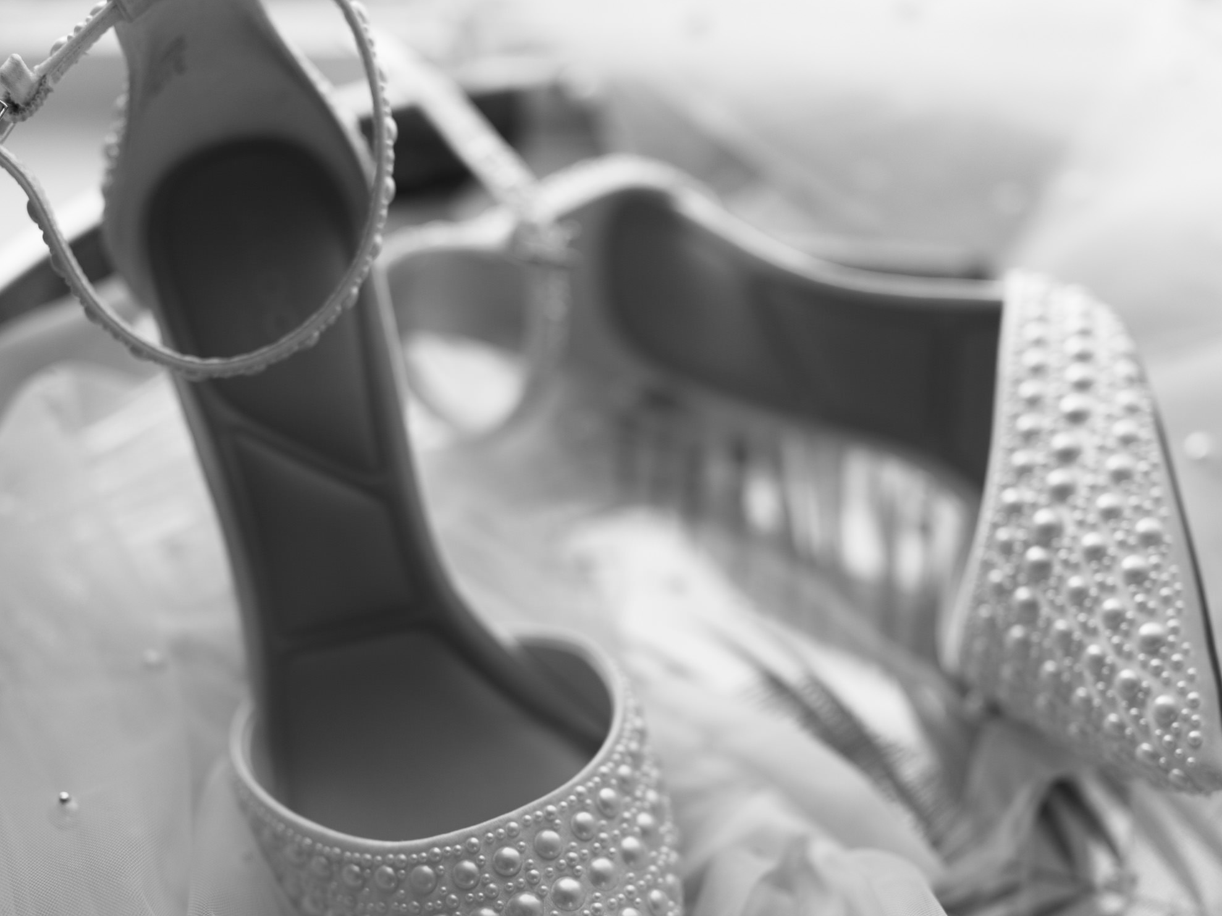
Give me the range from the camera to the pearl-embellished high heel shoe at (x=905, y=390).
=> 0.479 meters
